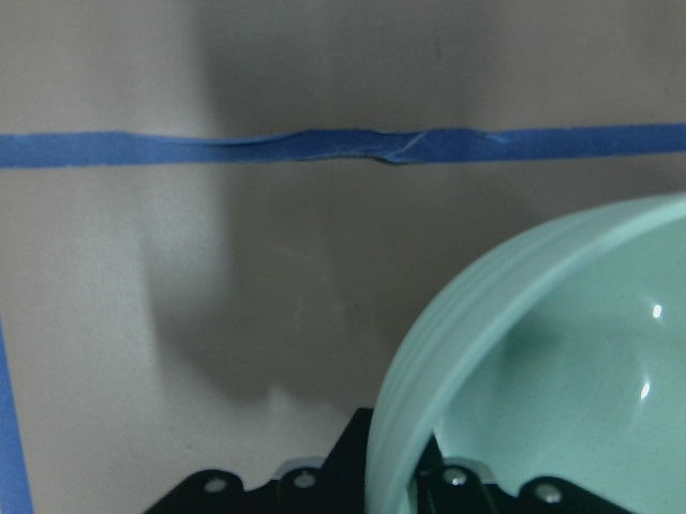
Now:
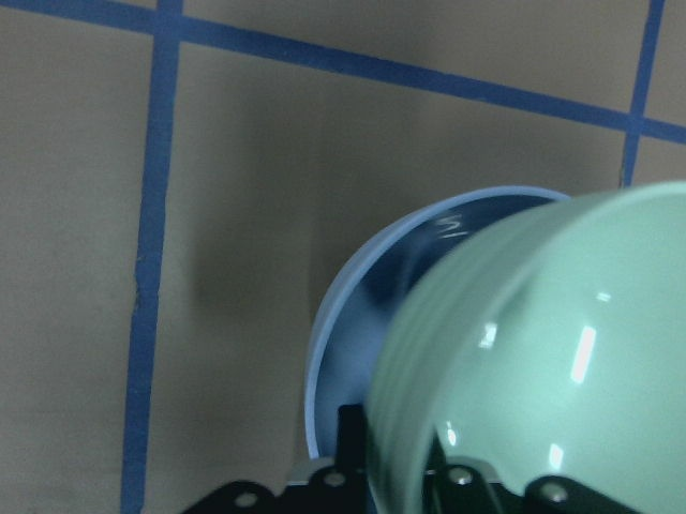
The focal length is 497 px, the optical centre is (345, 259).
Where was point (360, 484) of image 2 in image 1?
on the gripper
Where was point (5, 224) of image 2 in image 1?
out of view
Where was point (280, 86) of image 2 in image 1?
out of view
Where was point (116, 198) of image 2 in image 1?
out of view
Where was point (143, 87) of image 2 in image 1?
out of view
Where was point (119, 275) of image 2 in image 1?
out of view
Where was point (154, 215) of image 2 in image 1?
out of view
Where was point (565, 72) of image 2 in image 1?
out of view
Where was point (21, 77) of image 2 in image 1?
out of view
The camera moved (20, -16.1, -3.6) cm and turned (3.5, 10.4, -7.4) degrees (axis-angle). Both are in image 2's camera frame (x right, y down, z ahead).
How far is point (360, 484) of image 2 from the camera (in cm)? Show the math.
Match in image 1: it moves with the camera, so can't triangulate
Estimated depth ≈ 11.2 cm
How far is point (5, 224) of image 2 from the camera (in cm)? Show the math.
Match in image 1: out of view, so can't triangulate
Estimated depth ≈ 19.3 cm
